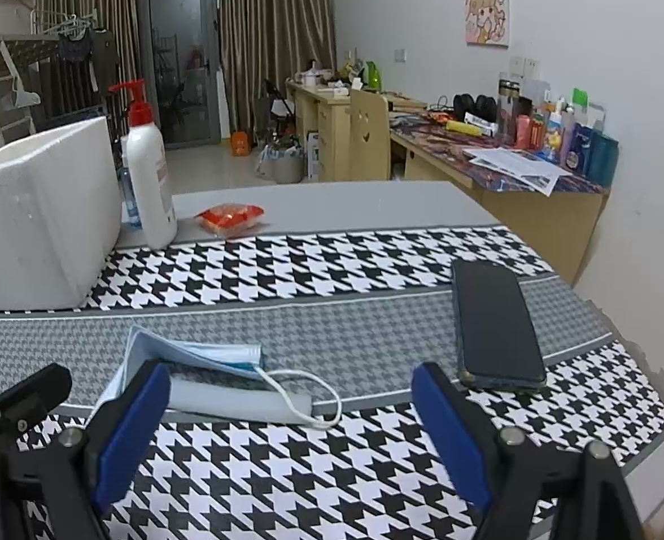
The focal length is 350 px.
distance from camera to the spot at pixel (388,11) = 189 cm
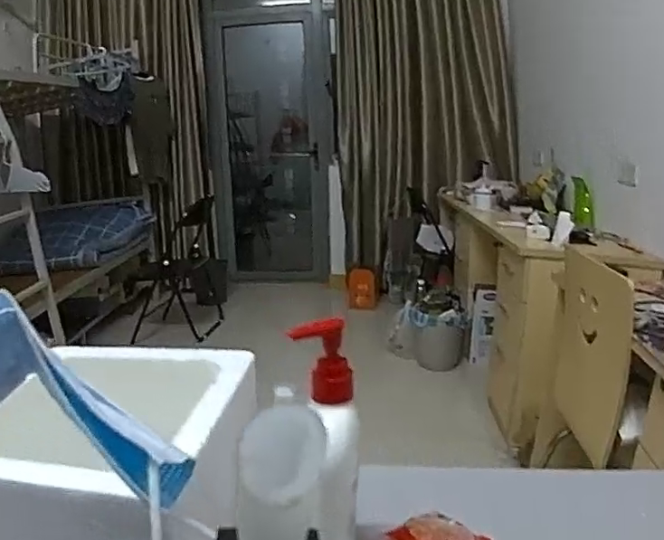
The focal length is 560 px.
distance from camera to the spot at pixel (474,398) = 229 cm
